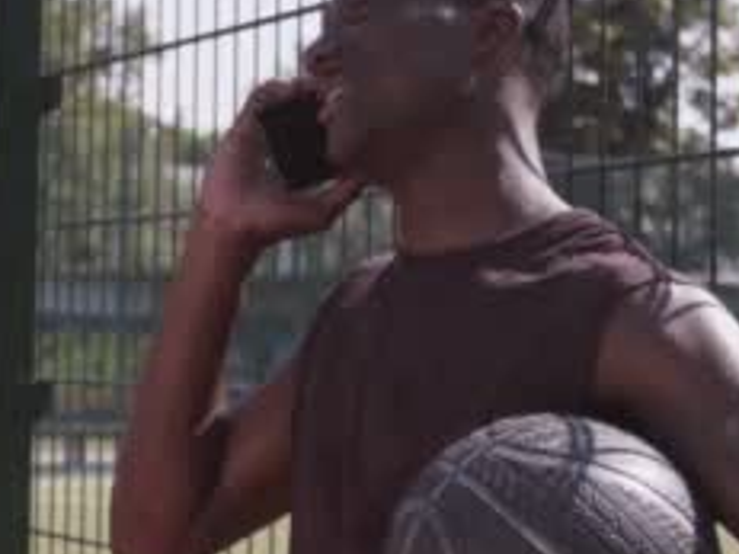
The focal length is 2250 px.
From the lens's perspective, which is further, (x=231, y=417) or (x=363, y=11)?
(x=231, y=417)

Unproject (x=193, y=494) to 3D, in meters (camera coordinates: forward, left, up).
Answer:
(2.42, 0.19, -0.24)

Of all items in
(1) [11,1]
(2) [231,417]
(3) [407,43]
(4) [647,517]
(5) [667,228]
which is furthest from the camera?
(1) [11,1]

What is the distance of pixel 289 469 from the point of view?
2.42m

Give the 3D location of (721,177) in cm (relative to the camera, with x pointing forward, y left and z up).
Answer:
(273, -42, 12)

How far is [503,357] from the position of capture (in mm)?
1962

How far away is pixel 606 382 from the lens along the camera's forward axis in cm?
190

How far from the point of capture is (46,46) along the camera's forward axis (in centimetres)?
381

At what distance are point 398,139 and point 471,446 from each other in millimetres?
389

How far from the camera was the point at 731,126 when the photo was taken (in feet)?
10.3

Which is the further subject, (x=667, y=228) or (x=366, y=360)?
(x=667, y=228)

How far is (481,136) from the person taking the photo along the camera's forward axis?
209 cm

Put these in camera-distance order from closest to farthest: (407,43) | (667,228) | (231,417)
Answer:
(407,43), (231,417), (667,228)

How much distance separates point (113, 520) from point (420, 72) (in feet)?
2.27

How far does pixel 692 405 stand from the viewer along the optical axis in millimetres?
1828

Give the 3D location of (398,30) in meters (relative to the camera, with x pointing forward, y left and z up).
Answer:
(2.05, -0.03, 0.22)

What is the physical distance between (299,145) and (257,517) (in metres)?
0.41

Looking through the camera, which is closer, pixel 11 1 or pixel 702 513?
pixel 702 513

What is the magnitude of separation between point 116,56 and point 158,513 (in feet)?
4.42

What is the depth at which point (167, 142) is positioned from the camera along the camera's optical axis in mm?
3507

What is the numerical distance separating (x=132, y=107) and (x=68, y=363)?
45 cm

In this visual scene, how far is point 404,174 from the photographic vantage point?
211cm

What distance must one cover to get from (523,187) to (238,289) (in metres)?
0.44
